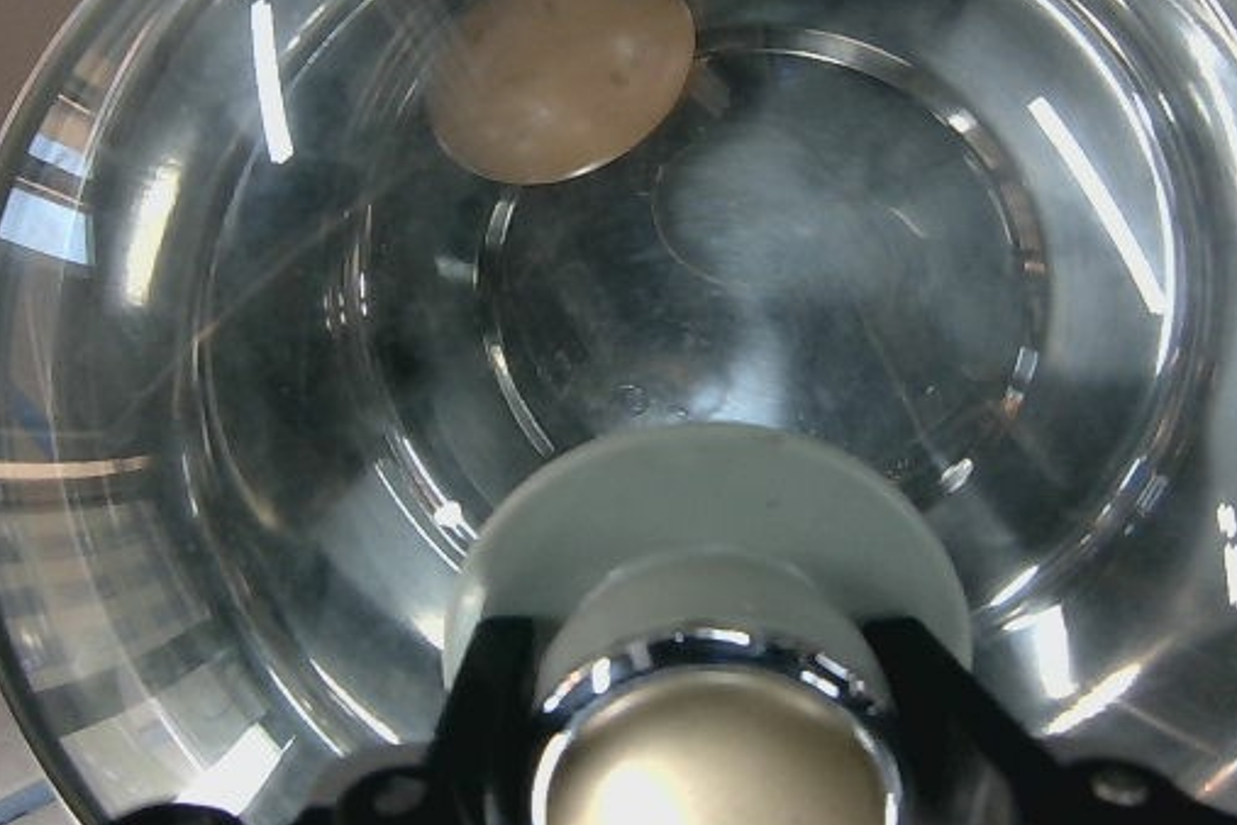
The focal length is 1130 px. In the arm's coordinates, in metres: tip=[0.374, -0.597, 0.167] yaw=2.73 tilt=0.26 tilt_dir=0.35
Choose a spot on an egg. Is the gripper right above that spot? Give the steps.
Egg: at (569, 62)
Where the gripper would land: (760, 359)
Gap right in the image ≈ -0.036 m
Gap up in the image ≈ 0.078 m
Image right, in the arm's axes = (cos(yaw), sin(yaw)) = (cos(2.73), sin(2.73)) = (-0.916, 0.400)
Image up, in the arm's axes = (-sin(yaw), cos(yaw)) = (-0.400, -0.916)
Move = gap right × image right + gap up × image up = -0.036 × (-0.916, 0.400) + 0.078 × (-0.400, -0.916) = (0.002, -0.086) m
Goal = tip + move = (0.374, -0.597) + (0.002, -0.086) = (0.376, -0.683) m
Distance to move = √(0.002² + (-0.086)²) = 0.086 m
Lined up (within 0.02 m)? 0.086 ≥ 0.02, so no
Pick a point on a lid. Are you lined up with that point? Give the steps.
Lid: at (996, 201)
Where the gripper would land: (760, 359)
Gap right in the image ≈ 0.055 m
Gap up in the image ≈ 0.042 m
Image right, in the arm's axes = (cos(yaw), sin(yaw)) = (cos(2.73), sin(2.73)) = (-0.916, 0.400)
Image up, in the arm's axes = (-sin(yaw), cos(yaw)) = (-0.400, -0.916)
Move = gap right × image right + gap up × image up = 0.055 × (-0.916, 0.400) + 0.042 × (-0.400, -0.916) = (-0.067, -0.016) m
Goal = tip + move = (0.374, -0.597) + (-0.067, -0.016) = (0.307, -0.613) m
Distance to move = √((-0.067)² + (-0.016)²) = 0.069 m
Lined up (within 0.02 m)? 0.069 ≥ 0.02, so no
